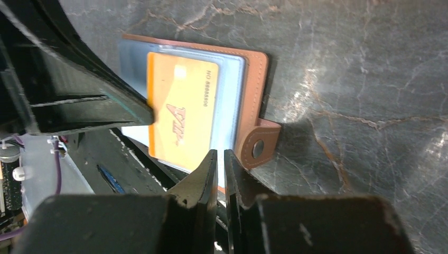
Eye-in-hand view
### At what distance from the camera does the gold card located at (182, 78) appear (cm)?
The depth is 15.8cm.

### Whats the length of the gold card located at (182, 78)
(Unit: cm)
Estimated 8.4cm.

